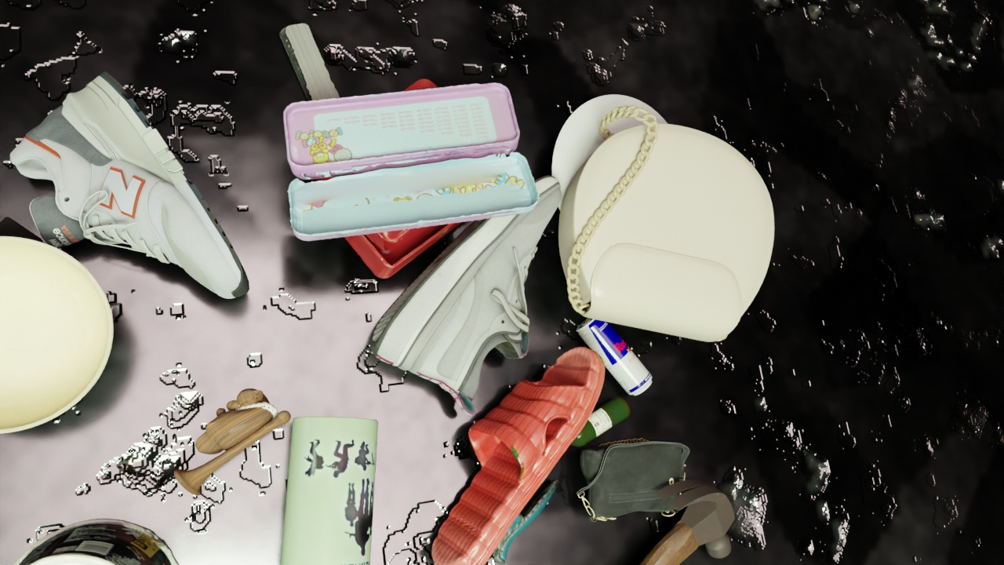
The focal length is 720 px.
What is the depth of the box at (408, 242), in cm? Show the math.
Edge pixels: (435, 85), (365, 263)
Actual span across the line of sight ≈ 19.0 cm
Apparent span = √((435 - 365)² + (263 - 85)²) = 191 px
Distance = focal length × actual span / apparent span = 720 × 19.0 / 191 = 71.6 cm
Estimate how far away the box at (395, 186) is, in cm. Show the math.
Edge pixels: (287, 190), (528, 164)
Actual span across the line of sight ≈ 21.7 cm
Apparent span = √((528 - 287)² + (190 - 164)²) = 242 px
Distance = focal length × actual span / apparent span = 720 × 21.7 / 242 = 64.6 cm
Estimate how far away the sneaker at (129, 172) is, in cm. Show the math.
Edge pixels: (94, 78), (233, 299)
Actual span across the line of sight ≈ 22.7 cm
Apparent span = √((233 - 94)² + (299 - 78)²) = 261 px
Distance = focal length × actual span / apparent span = 720 × 22.7 / 261 = 62.6 cm
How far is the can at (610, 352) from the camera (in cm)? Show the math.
Edge pixels: (586, 319), (644, 391)
Actual span across the line of sight ≈ 9.9 cm
Apparent span = √((644 - 586)² + (391 - 319)²) = 92 px
Distance = focal length × actual span / apparent span = 720 × 9.9 / 92 = 77.5 cm
